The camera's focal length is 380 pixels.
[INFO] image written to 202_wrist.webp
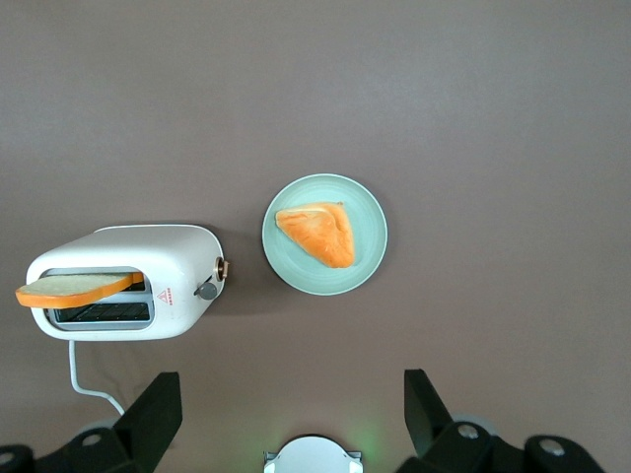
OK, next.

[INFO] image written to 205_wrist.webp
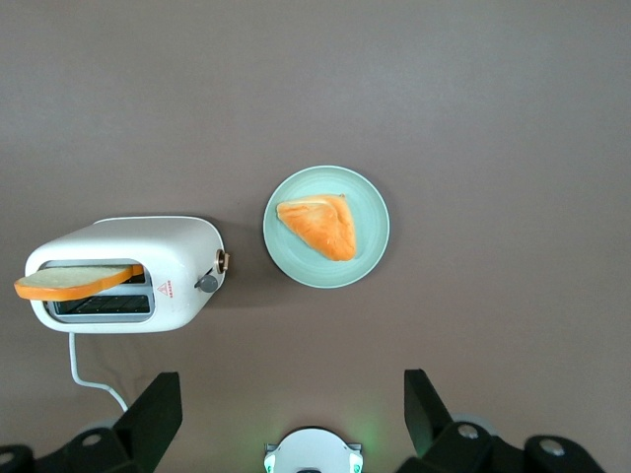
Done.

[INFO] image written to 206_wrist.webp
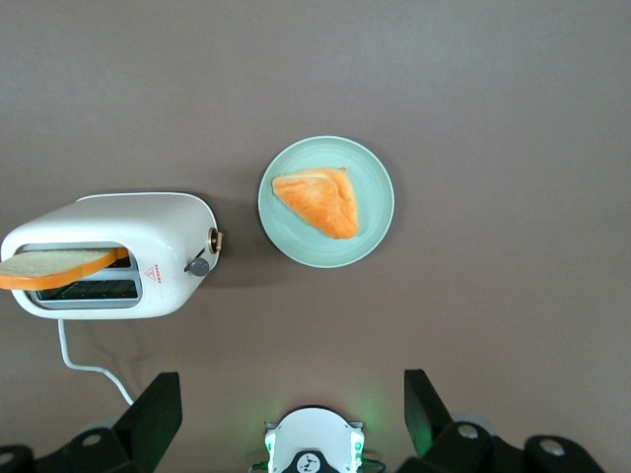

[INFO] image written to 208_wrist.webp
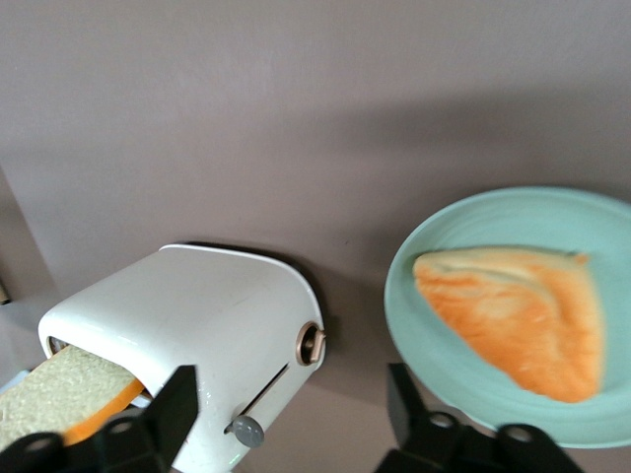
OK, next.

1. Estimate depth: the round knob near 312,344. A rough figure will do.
The camera is 339 millimeters from the round knob near 312,344.
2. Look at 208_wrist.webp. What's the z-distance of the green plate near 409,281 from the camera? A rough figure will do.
303 millimeters.
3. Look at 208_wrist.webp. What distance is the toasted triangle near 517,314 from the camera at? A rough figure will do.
That's 231 millimeters.
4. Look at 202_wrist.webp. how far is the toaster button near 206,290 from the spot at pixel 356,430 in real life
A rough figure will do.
They're about 423 millimeters apart.
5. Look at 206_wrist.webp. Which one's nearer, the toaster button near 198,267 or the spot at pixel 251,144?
The toaster button near 198,267, I think.
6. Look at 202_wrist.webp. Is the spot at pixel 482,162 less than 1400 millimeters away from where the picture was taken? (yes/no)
yes
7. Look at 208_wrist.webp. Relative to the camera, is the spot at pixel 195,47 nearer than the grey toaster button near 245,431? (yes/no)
no
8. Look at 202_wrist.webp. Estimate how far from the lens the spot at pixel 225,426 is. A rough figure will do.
Around 719 millimeters.
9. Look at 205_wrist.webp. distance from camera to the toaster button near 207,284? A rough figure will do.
Roughly 498 millimeters from the viewpoint.
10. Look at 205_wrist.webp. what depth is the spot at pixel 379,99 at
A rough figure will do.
574 millimeters from the camera.
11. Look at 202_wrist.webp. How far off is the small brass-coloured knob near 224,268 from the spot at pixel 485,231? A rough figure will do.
I'd say 429 millimeters.
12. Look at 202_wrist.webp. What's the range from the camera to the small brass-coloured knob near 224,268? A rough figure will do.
Close to 603 millimeters.
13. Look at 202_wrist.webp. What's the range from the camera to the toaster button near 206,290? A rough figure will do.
Maybe 503 millimeters.
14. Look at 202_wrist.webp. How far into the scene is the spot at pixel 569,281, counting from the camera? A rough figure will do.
638 millimeters from the camera.
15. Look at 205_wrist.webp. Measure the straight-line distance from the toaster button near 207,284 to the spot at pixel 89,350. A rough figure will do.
Around 370 millimeters.
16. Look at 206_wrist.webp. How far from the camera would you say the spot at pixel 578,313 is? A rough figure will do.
About 632 millimeters.
